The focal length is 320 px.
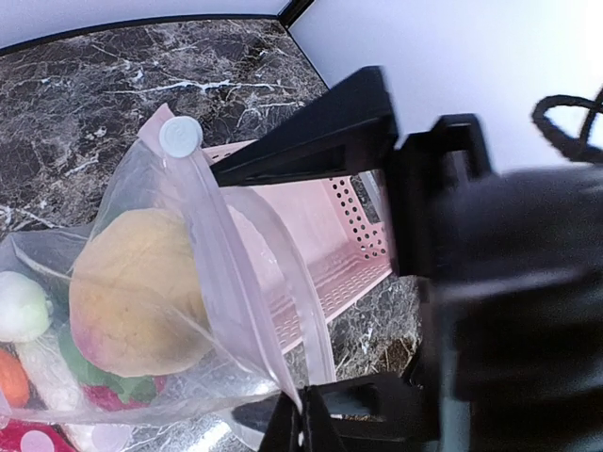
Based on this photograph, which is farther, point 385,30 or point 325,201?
point 385,30

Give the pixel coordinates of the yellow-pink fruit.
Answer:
(142, 293)

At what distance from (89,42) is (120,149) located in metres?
0.183

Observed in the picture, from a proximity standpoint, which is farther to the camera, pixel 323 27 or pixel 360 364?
pixel 323 27

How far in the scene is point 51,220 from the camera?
0.861 ft

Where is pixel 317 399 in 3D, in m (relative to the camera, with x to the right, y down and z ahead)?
(0.006, 0.047, 0.080)

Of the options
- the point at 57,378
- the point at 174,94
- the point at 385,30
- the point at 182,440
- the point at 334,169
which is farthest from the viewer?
the point at 385,30

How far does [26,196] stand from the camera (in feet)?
0.823

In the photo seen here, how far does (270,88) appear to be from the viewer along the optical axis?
0.513 metres

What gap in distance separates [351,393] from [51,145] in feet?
1.201

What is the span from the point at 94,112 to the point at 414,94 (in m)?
0.561

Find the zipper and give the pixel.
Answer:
(231,273)

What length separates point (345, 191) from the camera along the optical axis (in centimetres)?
48.3

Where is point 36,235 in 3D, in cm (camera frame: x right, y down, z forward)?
(-25.3, 0.8, 24.8)

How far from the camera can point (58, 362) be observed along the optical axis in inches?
7.10

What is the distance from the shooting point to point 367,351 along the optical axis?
460 millimetres

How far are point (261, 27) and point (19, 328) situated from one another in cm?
62.7

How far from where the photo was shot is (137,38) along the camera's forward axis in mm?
381

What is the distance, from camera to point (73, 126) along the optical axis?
299mm
